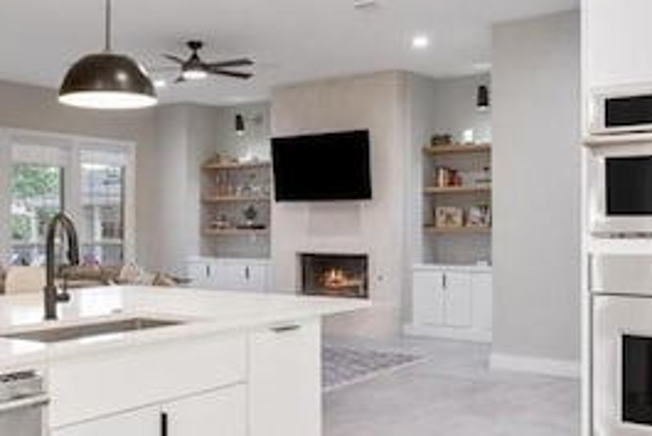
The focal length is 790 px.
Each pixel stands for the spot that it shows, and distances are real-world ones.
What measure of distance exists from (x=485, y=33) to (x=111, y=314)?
5.06 meters

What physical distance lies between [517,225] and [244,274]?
4341 mm

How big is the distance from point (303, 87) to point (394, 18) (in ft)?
9.42

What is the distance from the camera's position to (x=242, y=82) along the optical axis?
924 cm

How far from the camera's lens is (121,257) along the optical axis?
34.1ft

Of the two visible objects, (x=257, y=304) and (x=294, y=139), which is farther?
(x=294, y=139)

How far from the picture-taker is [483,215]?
900cm

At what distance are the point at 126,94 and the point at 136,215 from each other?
7.09 m

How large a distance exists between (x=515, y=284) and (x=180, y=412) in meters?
4.73

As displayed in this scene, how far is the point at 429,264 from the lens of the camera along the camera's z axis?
894 centimetres

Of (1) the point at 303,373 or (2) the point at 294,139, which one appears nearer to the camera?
(1) the point at 303,373

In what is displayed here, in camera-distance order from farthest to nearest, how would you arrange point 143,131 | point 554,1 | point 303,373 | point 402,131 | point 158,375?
point 143,131, point 402,131, point 554,1, point 303,373, point 158,375

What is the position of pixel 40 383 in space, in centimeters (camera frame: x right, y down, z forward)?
(-78, 45, 208)

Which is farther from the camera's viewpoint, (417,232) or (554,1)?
(417,232)

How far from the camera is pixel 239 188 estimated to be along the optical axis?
35.9 feet

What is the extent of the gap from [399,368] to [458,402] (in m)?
1.34

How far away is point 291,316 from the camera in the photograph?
3113mm

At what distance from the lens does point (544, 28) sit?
21.8 feet

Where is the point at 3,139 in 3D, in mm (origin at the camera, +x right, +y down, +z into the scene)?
(-3736, -908, 8843)

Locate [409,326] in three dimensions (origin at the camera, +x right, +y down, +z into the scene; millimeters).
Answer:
(896, 1202, 8799)

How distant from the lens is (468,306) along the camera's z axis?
8467mm

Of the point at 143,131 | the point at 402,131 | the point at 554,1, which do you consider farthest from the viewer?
the point at 143,131

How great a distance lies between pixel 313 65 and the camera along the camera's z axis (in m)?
8.37
